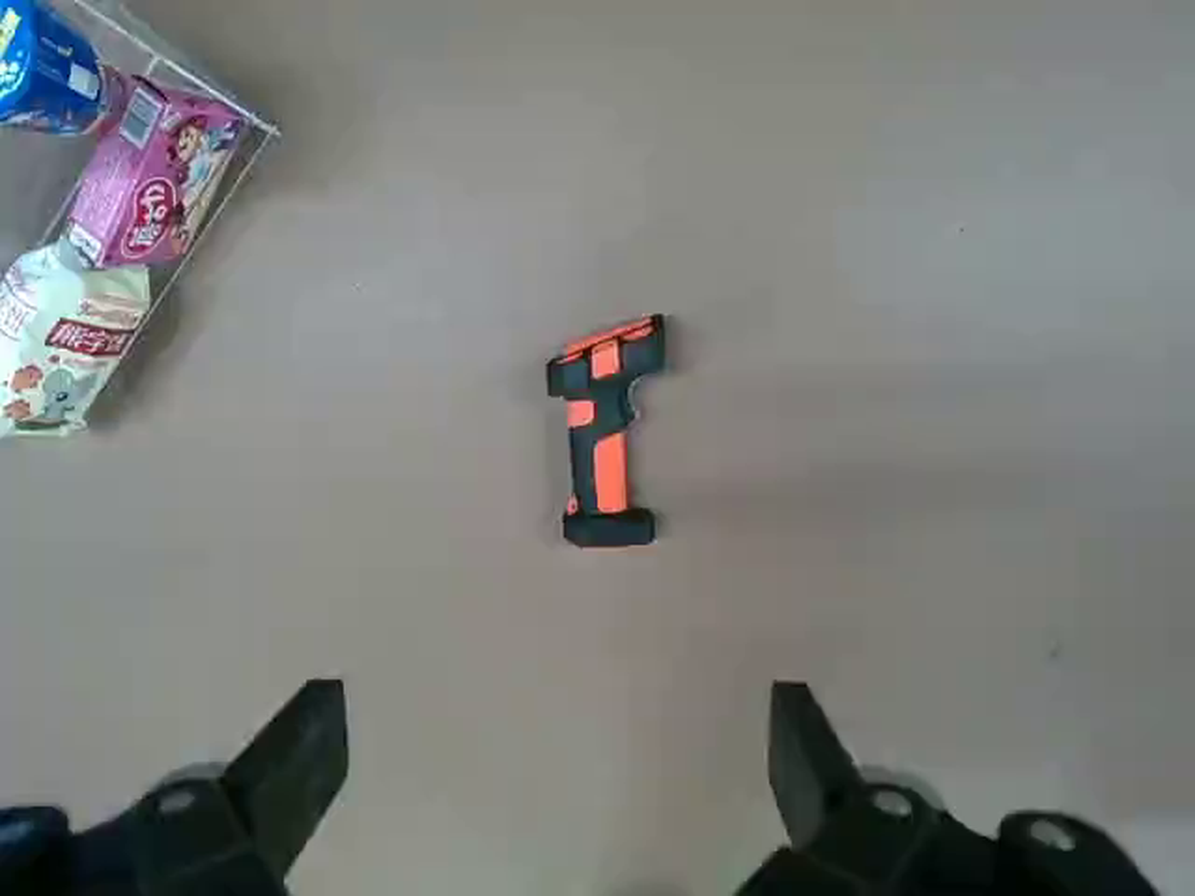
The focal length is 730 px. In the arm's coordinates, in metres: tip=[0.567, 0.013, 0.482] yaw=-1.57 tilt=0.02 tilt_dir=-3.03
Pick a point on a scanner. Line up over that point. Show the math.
Scanner: at (602, 430)
Spot straight below the gripper: (598, 439)
Error right in the picture ≈ 0.003 m
Error up in the picture ≈ 0.008 m
Picture right, in the arm's axes = (cos(yaw), sin(yaw)) = (cos(-1.57), sin(-1.57)) = (0.001, -1.000)
Picture up, in the arm's axes = (-sin(yaw), cos(yaw)) = (1.000, 0.001)
Move = error right × picture right + error up × picture up = 0.003 × (0.001, -1.000) + 0.008 × (1.000, 0.001) = (0.008, -0.003) m
Goal = tip + move = (0.567, 0.013) + (0.008, -0.003) = (0.575, 0.010) m
Distance to move = √(0.008² + (-0.003)²) = 0.009 m
Already lined up (within 0.02 m)? 0.009 < 0.02, so yes
